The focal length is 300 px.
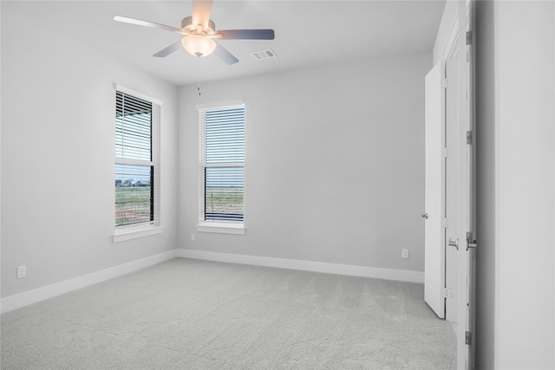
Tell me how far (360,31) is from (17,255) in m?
4.13

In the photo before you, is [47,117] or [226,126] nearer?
[47,117]

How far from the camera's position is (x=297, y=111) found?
4312 mm

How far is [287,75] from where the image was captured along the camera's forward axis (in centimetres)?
437

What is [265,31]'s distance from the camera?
2.40 metres

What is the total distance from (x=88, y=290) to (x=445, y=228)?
3749mm

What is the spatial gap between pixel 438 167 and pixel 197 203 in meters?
3.57

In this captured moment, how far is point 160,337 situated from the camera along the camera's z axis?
92.9 inches

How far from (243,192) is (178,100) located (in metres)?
1.95

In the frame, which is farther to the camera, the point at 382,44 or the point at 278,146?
the point at 278,146

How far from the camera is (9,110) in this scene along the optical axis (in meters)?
2.88

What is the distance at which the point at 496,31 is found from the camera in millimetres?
1407

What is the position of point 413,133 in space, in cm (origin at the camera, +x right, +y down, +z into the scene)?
(168, -64, 377)

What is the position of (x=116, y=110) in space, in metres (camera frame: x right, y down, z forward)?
(-2.14, -0.99, 4.05)

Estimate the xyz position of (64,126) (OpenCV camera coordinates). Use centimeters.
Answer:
(-235, -64, 336)

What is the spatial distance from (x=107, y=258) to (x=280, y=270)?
2246 millimetres

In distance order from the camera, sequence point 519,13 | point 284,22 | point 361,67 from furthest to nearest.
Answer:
point 361,67
point 284,22
point 519,13

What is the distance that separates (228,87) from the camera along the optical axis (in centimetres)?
473

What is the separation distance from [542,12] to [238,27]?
2578 mm

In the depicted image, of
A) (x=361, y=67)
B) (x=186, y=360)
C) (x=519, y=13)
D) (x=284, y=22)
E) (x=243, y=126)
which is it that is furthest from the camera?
(x=243, y=126)

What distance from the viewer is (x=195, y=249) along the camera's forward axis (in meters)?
4.96

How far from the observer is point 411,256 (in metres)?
3.77

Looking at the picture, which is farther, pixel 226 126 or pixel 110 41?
pixel 226 126
